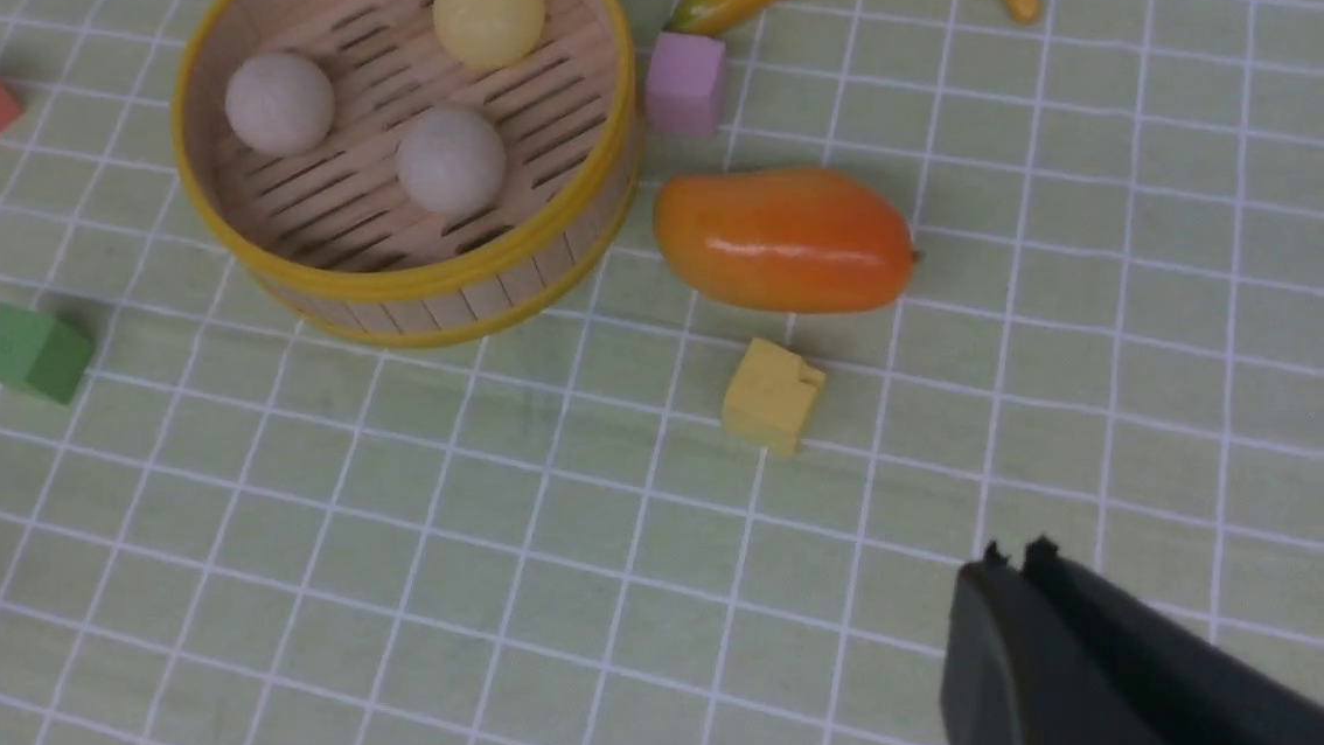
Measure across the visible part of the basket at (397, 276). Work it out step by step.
Actual span ~ 22.1 cm
Edges: (174, 145), (640, 145)
Span in the image = 640 - 174 = 466 px
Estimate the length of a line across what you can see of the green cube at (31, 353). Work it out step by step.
Actual span ~ 3.9 cm
Edges: (15, 389), (49, 315)
Span in the image = sqrt((49 - 15)**2 + (389 - 315)**2) = 81 px
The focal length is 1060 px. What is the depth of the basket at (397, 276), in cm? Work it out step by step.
Distance = focal length * actual span / span in the image = 1060 * 22.1 / 466 = 50.3 cm
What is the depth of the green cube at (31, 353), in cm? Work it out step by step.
Distance = focal length * actual span / span in the image = 1060 * 3.9 / 81 = 51.0 cm
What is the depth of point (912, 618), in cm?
44.8
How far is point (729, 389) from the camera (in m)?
0.46
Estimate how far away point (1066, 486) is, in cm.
45.9
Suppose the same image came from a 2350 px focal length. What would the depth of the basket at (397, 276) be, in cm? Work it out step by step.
Distance = focal length * actual span / span in the image = 2350 * 22.1 / 466 = 111.4 cm
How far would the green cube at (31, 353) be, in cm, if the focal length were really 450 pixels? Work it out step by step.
Distance = focal length * actual span / span in the image = 450 * 3.9 / 81 = 21.7 cm
